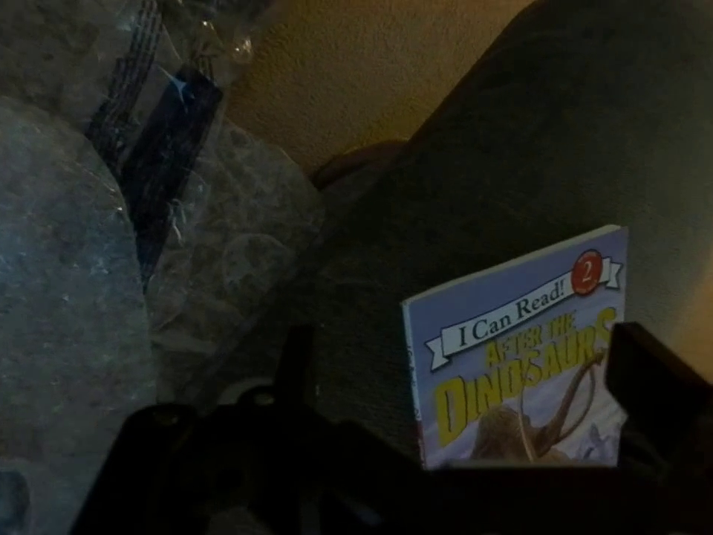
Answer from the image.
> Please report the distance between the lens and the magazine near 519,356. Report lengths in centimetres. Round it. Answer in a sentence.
In camera coordinates, the magazine near 519,356 has a depth of 28 centimetres.
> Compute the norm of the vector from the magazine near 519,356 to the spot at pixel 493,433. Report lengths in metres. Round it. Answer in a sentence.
Measured point to point, the magazine near 519,356 and the spot at pixel 493,433 are 0.04 metres apart.
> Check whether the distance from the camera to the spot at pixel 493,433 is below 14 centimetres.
no
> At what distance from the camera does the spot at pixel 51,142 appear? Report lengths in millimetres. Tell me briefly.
The spot at pixel 51,142 sits 276 millimetres from the camera.
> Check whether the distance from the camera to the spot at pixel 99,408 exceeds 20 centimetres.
yes
